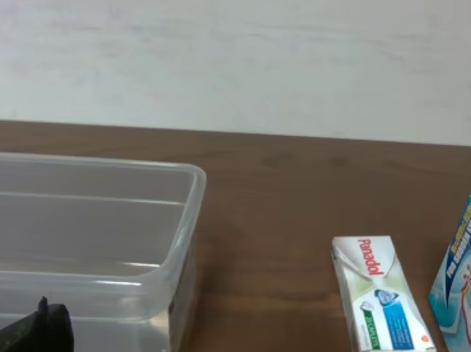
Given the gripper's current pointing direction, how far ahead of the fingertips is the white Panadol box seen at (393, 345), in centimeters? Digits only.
13.3
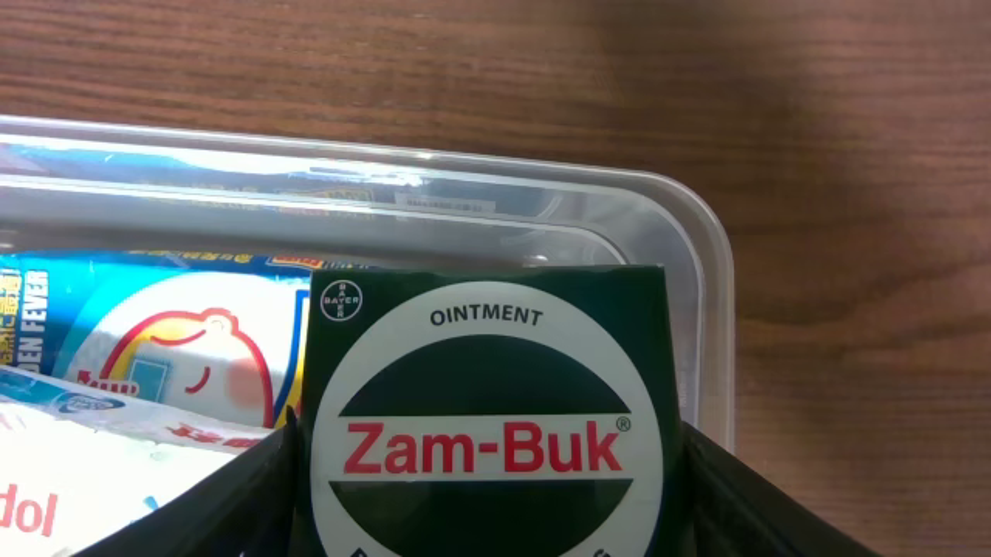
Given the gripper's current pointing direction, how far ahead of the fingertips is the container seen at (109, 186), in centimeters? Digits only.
11.3
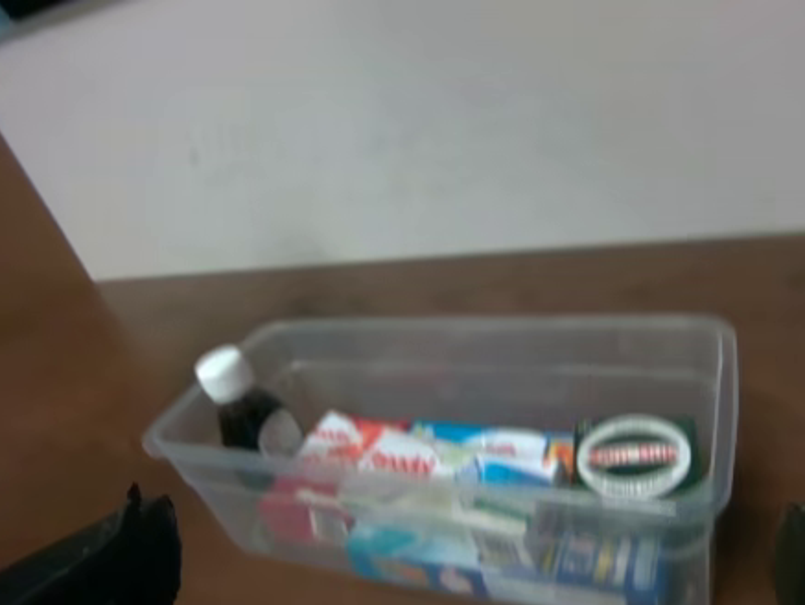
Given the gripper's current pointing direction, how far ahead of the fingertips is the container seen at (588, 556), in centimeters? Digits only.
12.5
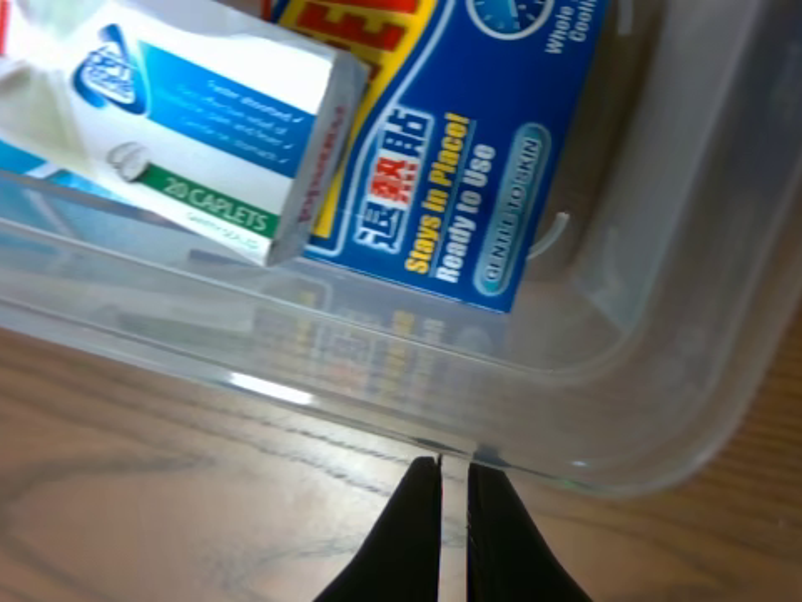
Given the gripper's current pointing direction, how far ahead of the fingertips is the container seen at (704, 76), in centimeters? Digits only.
9.6
